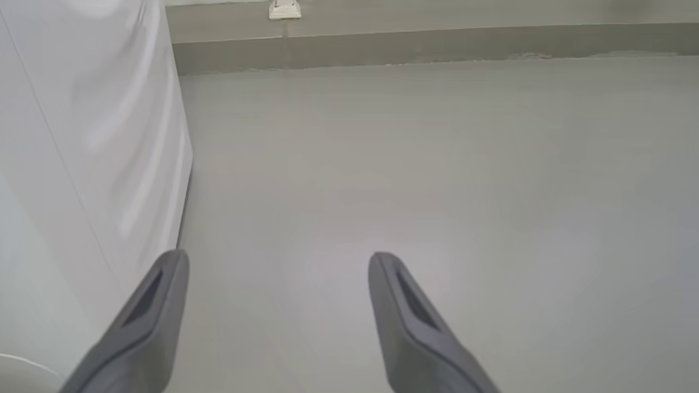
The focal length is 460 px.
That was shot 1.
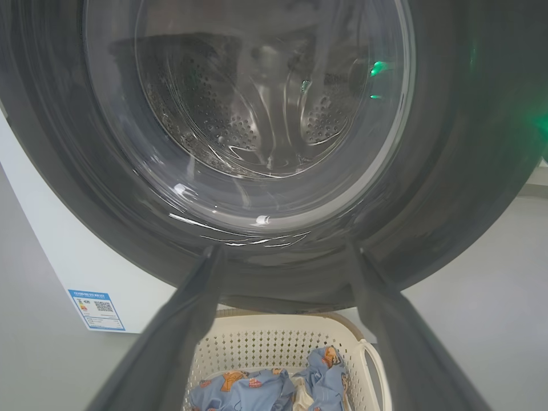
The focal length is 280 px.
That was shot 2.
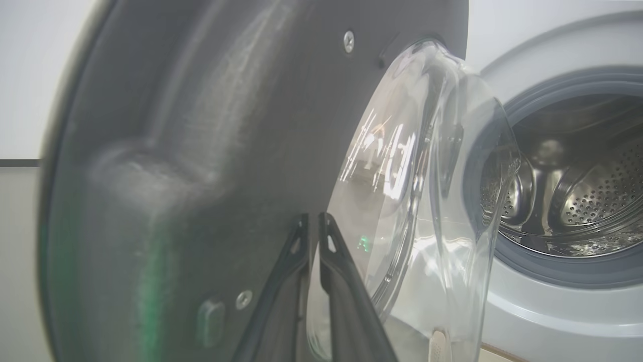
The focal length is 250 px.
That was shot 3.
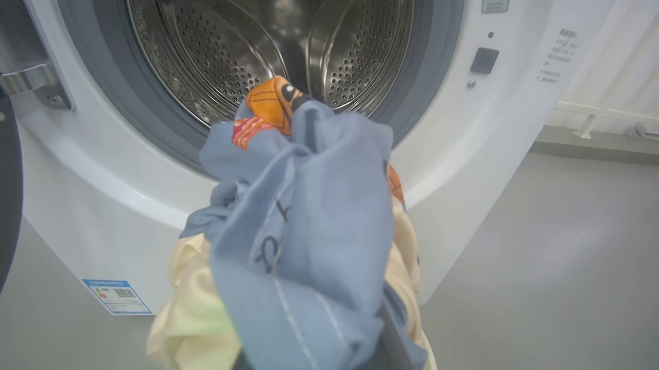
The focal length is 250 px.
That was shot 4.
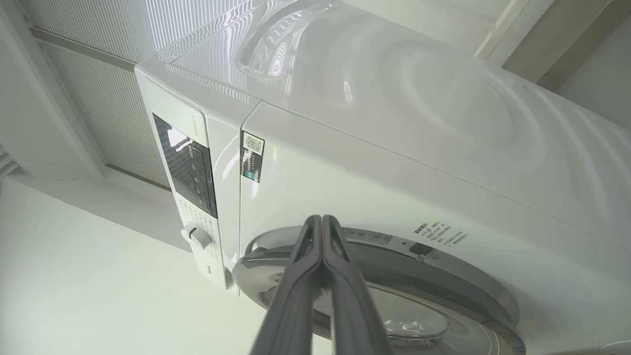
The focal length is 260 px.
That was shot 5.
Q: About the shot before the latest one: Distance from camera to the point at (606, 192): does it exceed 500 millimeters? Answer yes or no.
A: Yes.
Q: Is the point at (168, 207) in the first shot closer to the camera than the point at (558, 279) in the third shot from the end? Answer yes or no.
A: No.
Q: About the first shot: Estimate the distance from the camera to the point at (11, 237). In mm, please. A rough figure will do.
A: Approx. 244 millimeters.
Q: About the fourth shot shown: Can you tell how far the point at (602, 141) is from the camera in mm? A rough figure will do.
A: Approx. 1317 millimeters.
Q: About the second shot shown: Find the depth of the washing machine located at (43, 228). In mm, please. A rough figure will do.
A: Approx. 396 millimeters.
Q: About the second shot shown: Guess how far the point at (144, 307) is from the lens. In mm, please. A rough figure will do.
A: Approx. 475 millimeters.
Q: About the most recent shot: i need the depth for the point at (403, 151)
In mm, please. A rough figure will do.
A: Approx. 256 millimeters.
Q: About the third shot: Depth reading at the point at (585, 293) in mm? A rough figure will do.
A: Approx. 384 millimeters.
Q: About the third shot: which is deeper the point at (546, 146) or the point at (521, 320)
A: The point at (546, 146).
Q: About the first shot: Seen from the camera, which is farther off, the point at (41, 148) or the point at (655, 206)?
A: The point at (655, 206).
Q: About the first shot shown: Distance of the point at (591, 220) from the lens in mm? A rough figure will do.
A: Approx. 699 millimeters.
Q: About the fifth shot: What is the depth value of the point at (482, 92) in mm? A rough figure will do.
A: Approx. 393 millimeters.
